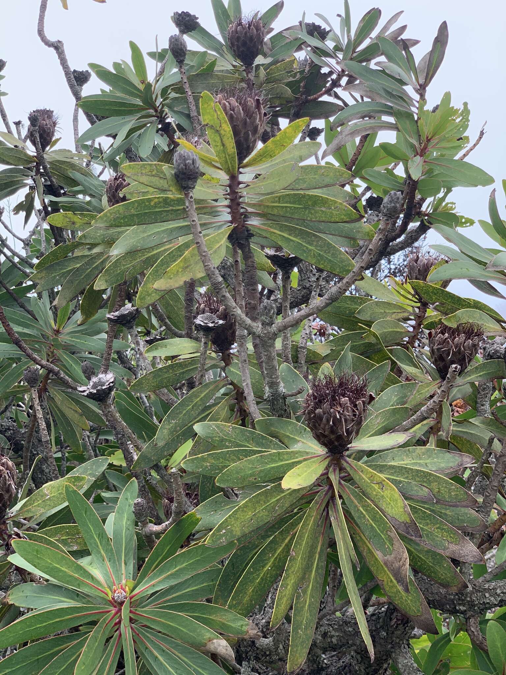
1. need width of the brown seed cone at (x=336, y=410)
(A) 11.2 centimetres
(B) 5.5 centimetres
(B)
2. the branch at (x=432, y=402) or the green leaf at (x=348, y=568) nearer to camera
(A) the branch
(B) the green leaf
(B)
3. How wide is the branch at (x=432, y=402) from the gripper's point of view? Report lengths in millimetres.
10 millimetres
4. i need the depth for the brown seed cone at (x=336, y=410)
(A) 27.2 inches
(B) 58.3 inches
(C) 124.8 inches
(A)
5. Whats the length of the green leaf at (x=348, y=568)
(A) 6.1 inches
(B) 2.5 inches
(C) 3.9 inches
(A)
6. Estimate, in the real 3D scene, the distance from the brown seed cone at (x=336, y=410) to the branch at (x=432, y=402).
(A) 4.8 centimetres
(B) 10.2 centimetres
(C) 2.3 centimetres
(B)
